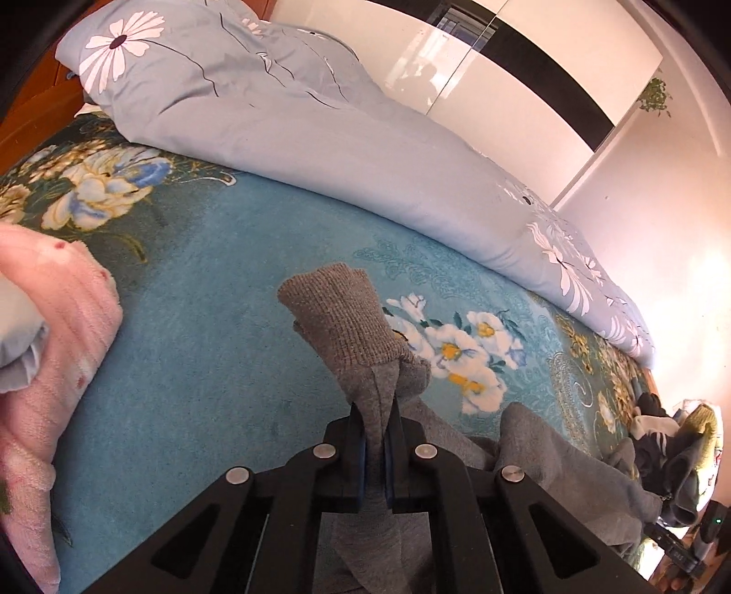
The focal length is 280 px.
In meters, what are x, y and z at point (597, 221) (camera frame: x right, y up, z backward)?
(2.405, 1.062, -2.114)

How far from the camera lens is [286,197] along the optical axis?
1.017 ft

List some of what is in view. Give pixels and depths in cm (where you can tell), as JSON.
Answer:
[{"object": "wall", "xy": [648, 220]}, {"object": "grey sweatshirt", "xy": [361, 338], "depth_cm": 10.6}]

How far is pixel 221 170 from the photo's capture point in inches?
11.41

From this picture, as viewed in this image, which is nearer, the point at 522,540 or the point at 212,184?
the point at 522,540

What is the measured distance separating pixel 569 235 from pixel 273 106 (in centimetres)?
121.5

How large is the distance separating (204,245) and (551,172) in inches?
76.44

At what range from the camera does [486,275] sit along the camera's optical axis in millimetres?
407

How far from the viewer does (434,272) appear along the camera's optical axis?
348 millimetres

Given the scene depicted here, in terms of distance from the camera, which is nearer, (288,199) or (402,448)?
(402,448)

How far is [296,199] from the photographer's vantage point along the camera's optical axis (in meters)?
0.31

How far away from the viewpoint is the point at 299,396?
0.19 m

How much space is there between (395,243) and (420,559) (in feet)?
1.09

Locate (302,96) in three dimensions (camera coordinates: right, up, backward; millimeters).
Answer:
(-137, 449, -414)

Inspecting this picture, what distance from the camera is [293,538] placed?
4.6 centimetres

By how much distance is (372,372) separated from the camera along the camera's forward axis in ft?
0.34

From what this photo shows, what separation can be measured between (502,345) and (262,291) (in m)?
0.28

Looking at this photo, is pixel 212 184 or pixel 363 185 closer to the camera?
pixel 212 184
